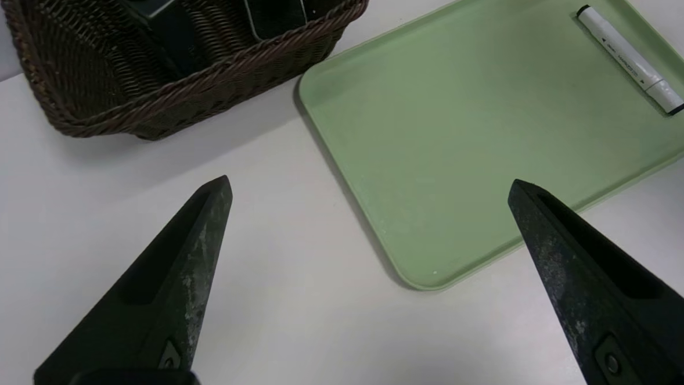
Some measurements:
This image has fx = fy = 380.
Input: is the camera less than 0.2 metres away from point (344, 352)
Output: No
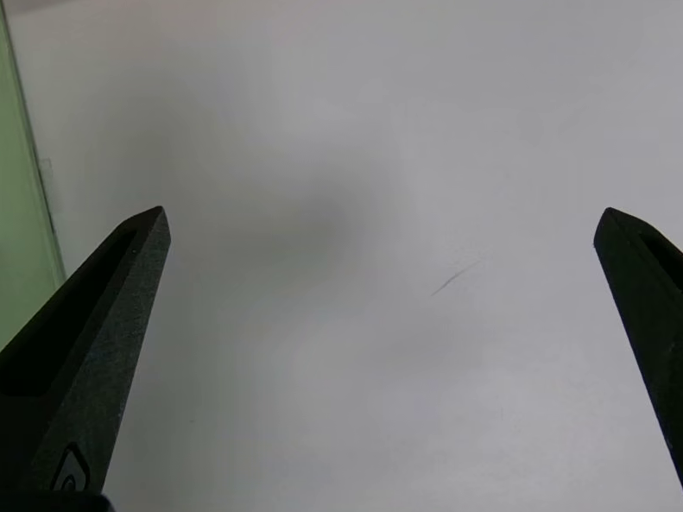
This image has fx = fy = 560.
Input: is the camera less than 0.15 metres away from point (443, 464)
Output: No
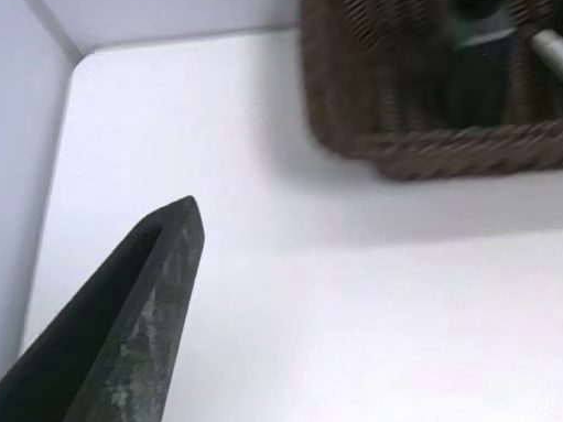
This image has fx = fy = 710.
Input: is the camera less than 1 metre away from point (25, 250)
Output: Yes
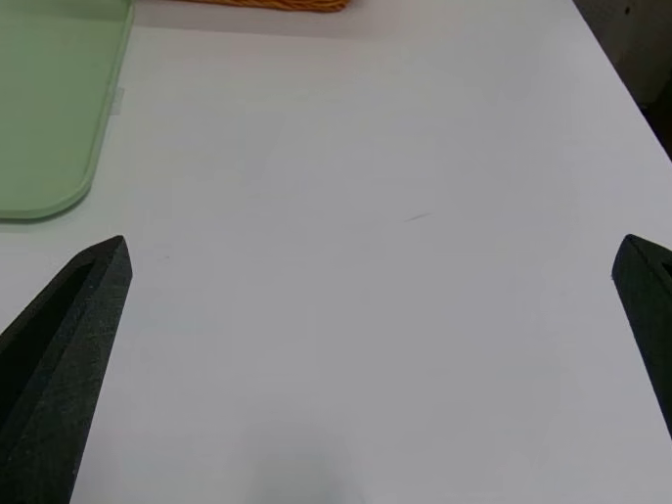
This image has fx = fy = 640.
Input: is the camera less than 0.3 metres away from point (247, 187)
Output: No
